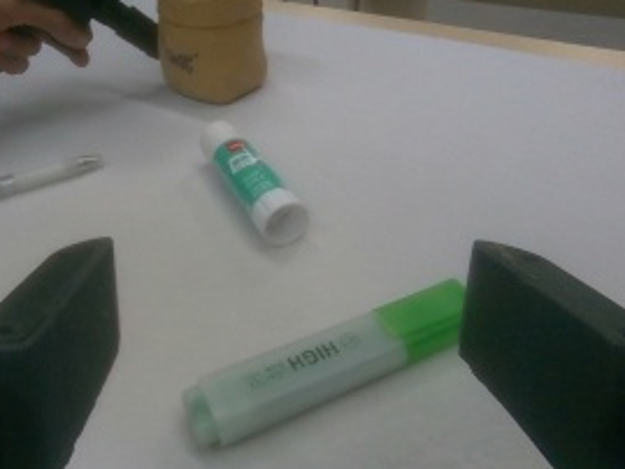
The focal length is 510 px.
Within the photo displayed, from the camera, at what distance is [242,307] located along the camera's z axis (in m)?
0.22

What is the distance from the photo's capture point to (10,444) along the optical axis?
0.199 feet

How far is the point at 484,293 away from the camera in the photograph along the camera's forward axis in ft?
0.32

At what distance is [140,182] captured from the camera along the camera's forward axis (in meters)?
0.30

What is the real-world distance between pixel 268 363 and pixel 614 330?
0.12 meters

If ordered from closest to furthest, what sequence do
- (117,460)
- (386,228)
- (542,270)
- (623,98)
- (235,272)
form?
(542,270), (117,460), (235,272), (386,228), (623,98)

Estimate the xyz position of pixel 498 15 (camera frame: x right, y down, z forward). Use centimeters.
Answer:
(59.2, -71.1, 172.3)

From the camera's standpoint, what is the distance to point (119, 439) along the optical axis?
17.4 centimetres

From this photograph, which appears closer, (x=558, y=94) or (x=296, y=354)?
(x=296, y=354)

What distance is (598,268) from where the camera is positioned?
246mm

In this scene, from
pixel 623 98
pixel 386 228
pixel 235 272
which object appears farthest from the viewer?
pixel 623 98

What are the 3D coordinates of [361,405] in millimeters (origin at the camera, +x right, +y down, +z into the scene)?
(17, 63, 189)

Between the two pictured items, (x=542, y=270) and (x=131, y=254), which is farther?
(x=131, y=254)

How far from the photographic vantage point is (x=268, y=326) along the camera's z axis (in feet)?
0.71

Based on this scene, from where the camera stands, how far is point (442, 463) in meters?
0.17

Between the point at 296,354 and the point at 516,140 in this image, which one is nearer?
the point at 296,354

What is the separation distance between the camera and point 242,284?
23.4cm

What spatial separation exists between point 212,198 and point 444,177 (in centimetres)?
13.4

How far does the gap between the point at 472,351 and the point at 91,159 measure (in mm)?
279

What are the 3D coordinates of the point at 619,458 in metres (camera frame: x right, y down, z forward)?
(0.042, 0.031, 0.077)

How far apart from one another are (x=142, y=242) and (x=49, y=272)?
0.614 feet

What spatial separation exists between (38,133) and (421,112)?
27.7 cm

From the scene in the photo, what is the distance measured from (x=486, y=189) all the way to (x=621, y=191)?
2.68 inches
